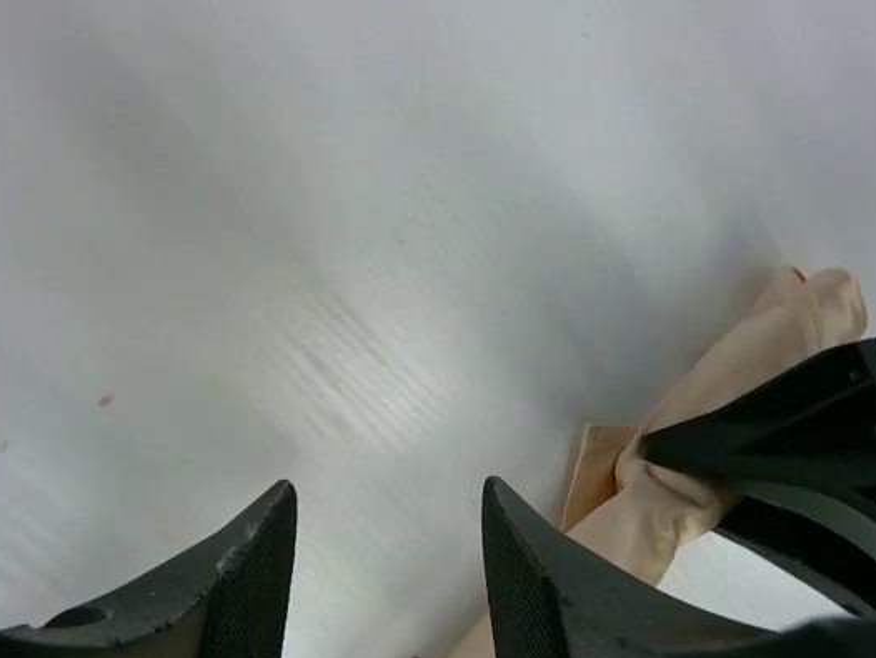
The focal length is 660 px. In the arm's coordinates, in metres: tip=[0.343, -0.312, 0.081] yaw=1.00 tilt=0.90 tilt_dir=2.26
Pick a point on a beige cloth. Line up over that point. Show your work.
Beige cloth: at (632, 512)
Where the gripper would land: (310, 452)
Error right in the picture ≈ 0.112 m
Error up in the picture ≈ -0.024 m
Picture right, in the arm's axes = (cos(yaw), sin(yaw)) = (cos(1.00), sin(1.00)) = (0.540, 0.841)
Picture up, in the arm's axes = (-sin(yaw), cos(yaw)) = (-0.841, 0.540)
Move = error right * picture right + error up * picture up = 0.112 * (0.540, 0.841) + (-0.024) * (-0.841, 0.540) = (0.081, 0.081) m
Target = tip + move = (0.343, -0.312) + (0.081, 0.081) = (0.424, -0.231) m
Length of the move = sqrt(0.081^2 + 0.081^2) = 0.115 m
Lined up before the move (within 0.02 m)? 0.115 >= 0.02, so no
